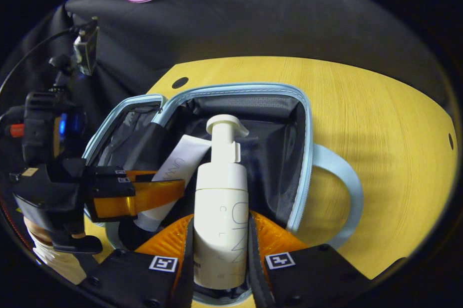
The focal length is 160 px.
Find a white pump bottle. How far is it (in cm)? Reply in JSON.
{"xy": [221, 203], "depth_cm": 11.4}
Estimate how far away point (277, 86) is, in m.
0.218
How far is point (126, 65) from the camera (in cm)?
53.1
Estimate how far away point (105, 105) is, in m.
0.826
